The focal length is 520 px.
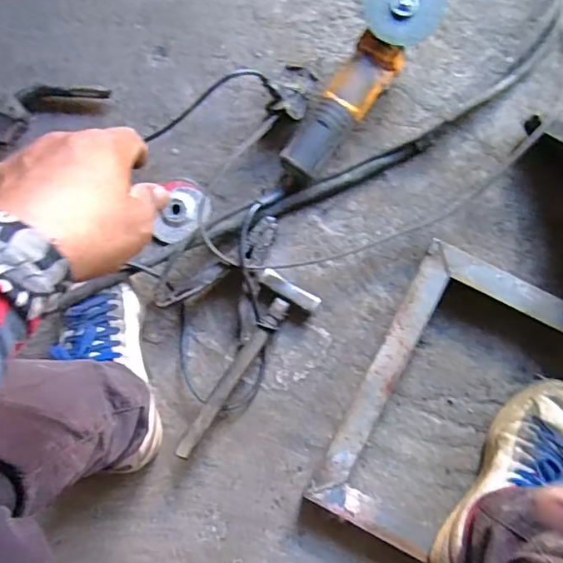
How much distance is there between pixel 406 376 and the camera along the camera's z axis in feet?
2.250

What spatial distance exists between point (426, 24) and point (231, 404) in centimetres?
54.9

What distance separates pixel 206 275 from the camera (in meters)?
0.680

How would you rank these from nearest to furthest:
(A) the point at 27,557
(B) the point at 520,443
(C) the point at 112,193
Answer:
(C) the point at 112,193 < (A) the point at 27,557 < (B) the point at 520,443

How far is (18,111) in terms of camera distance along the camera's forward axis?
0.743m

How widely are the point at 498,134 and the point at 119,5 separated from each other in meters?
0.579

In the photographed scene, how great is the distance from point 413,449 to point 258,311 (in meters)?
0.274

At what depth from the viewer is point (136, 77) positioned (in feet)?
2.520

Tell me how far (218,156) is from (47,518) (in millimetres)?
528

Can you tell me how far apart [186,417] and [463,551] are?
37.0cm

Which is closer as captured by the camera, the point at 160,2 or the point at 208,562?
the point at 208,562

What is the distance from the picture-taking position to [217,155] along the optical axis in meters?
0.762

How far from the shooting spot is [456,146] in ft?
2.403

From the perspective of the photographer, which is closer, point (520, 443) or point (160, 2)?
point (520, 443)

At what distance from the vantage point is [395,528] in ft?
2.052

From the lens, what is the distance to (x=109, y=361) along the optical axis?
615mm

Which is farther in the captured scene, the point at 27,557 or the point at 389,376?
the point at 389,376

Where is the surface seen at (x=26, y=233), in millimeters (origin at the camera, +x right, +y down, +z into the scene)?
(-108, -20, 225)

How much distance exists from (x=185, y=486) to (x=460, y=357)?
1.321 ft

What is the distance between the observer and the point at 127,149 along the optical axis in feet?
0.984

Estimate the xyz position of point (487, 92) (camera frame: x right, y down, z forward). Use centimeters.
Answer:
(28.3, -25.8, 71.3)

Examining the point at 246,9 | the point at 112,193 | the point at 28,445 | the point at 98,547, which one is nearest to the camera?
the point at 112,193

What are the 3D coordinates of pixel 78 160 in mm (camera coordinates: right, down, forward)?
(-101, -60, 267)
